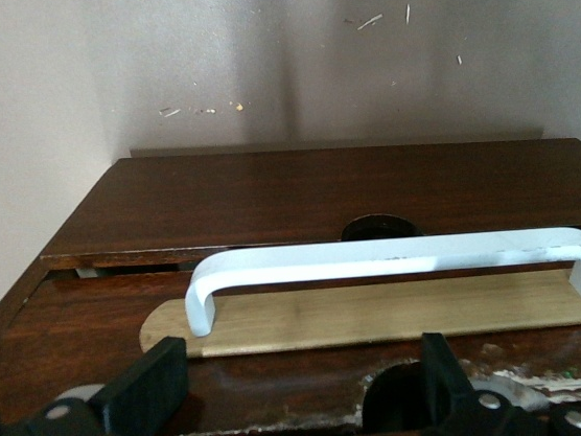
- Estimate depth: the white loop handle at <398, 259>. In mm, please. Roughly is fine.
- 143 mm from the camera.
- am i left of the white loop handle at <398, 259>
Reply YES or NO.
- YES.
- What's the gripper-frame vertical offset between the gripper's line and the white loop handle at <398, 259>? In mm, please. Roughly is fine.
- Just 39 mm up.
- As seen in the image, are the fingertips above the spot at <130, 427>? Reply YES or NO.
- YES.
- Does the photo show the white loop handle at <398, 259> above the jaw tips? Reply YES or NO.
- YES.
